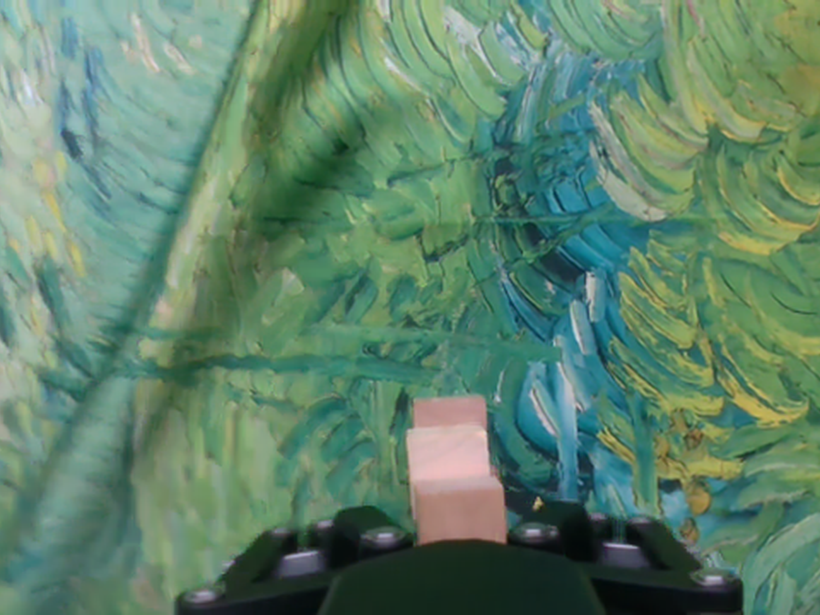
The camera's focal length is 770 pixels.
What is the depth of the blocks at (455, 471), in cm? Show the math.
True span ≈ 3.1 cm
Edge pixels: (408, 475), (493, 468)
Apparent span = √((493 − 408)² + (475 − 468)²) = 85 px
Distance = focal length × true span ÷ apparent span = 770 × 3.1 ÷ 85 = 28.1 cm
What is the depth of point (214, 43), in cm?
35.1
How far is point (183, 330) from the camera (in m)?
0.32
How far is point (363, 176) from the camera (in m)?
0.35
